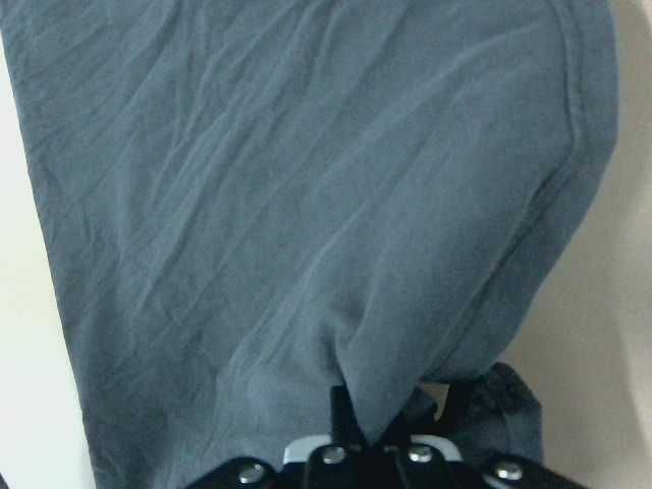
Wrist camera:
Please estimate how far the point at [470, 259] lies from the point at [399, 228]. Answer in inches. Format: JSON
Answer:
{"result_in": 1.3}
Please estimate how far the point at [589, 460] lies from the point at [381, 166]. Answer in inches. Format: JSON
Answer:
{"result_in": 5.2}
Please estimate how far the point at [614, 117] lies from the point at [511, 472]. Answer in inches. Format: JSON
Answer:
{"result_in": 5.2}
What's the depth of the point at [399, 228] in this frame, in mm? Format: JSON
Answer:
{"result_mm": 171}
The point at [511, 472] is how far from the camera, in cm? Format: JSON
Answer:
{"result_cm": 10.0}
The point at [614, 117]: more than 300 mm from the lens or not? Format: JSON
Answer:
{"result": false}
